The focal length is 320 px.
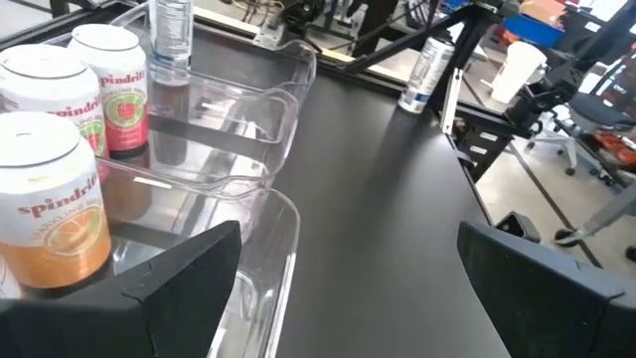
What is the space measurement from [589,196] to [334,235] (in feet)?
10.596

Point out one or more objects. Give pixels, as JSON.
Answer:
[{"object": "office chair", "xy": [582, 94]}]

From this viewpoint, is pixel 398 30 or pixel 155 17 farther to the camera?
pixel 398 30

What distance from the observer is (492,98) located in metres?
3.752

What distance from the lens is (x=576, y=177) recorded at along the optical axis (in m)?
2.904

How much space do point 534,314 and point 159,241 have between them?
31.3 centimetres

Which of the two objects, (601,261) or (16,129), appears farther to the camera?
(601,261)

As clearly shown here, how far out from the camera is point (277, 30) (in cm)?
71.2

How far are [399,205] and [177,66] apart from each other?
38.8 centimetres

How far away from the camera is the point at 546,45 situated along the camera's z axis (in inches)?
144.03

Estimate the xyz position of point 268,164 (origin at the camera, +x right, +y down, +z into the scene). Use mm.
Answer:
(-71, -25, 440)

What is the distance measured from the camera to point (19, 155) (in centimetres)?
18.2

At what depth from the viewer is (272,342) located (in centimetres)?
16.9

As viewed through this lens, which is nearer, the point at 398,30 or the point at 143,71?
the point at 143,71

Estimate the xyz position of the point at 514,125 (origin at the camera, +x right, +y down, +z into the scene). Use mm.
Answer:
(496, -146, 818)

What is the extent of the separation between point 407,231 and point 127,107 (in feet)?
1.175

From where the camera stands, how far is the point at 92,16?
1.932 feet

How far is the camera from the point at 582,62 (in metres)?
0.678
